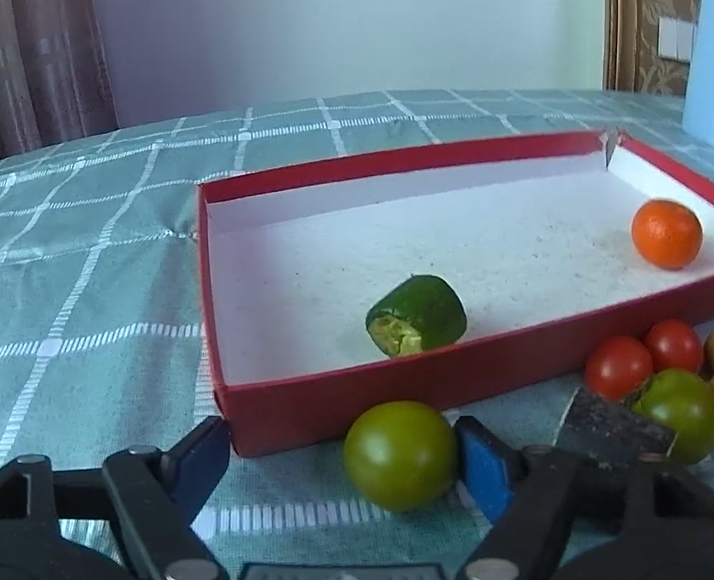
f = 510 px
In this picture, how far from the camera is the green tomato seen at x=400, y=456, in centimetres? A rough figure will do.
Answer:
13 cm.
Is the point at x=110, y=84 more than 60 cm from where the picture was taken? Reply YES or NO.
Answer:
YES.
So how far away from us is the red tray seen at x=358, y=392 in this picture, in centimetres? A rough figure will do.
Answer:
16 cm.
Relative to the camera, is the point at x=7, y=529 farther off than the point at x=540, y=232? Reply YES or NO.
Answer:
NO.
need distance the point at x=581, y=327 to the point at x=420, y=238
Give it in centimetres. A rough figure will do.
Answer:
13 cm.
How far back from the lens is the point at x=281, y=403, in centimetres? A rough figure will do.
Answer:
15 cm.
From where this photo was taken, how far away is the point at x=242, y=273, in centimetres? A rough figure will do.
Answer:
27 cm.
